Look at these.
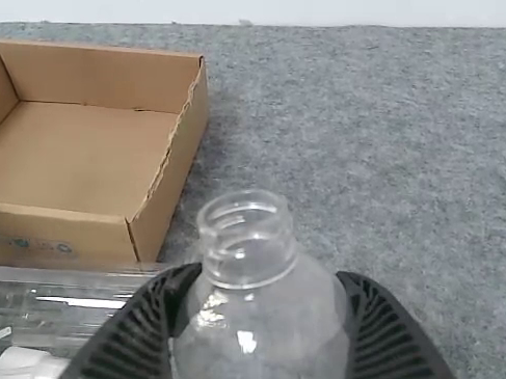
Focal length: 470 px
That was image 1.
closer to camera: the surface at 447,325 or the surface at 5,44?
the surface at 447,325
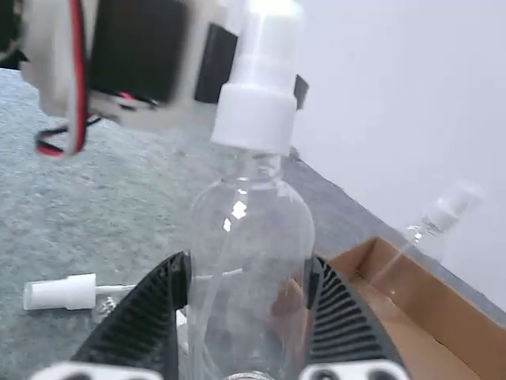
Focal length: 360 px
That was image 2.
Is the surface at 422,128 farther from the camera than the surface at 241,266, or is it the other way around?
the surface at 422,128
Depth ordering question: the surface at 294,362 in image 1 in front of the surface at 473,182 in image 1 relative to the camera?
yes
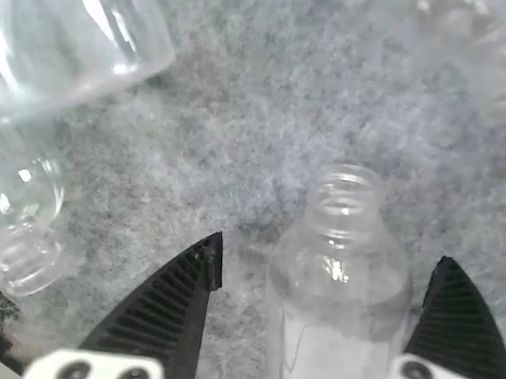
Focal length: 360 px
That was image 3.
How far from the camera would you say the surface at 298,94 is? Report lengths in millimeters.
114mm
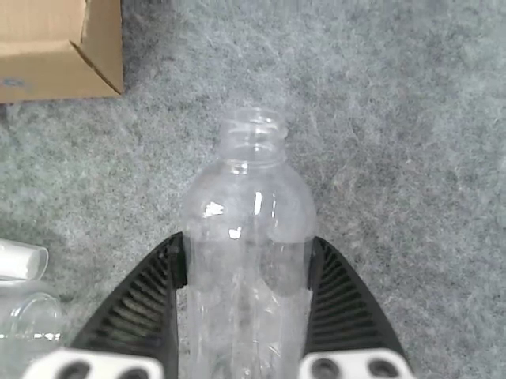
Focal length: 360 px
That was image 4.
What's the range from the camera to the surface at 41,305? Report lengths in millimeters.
178mm
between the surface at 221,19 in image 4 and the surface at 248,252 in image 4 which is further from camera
the surface at 221,19 in image 4
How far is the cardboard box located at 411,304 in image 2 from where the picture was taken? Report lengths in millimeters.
342mm
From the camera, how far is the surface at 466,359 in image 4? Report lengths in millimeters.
183mm
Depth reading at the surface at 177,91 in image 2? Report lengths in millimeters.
117mm
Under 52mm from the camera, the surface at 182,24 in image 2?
no
